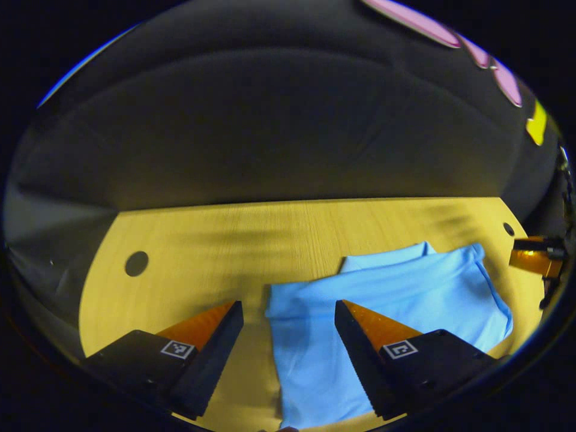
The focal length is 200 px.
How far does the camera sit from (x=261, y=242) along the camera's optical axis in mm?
300

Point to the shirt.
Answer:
(386, 312)

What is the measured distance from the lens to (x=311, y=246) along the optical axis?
29.2cm

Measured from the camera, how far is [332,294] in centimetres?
22.1

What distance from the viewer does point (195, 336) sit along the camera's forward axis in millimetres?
77

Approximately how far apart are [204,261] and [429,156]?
0.376 metres

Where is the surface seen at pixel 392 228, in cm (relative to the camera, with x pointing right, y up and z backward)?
(18.7, -2.6, -31.2)

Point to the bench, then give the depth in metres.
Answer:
(266, 240), 0.302 metres

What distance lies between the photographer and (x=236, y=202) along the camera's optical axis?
326 mm

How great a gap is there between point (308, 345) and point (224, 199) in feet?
0.893

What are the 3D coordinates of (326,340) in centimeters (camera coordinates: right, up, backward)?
(4.4, -16.4, -17.8)

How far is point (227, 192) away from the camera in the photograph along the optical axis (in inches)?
11.27

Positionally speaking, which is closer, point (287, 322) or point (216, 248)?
point (287, 322)

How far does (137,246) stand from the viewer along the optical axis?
284 mm

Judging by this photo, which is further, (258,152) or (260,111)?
(258,152)

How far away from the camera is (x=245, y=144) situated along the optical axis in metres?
0.186

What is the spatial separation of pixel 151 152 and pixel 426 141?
0.329 metres

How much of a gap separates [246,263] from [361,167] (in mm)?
221

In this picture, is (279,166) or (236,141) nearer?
(236,141)
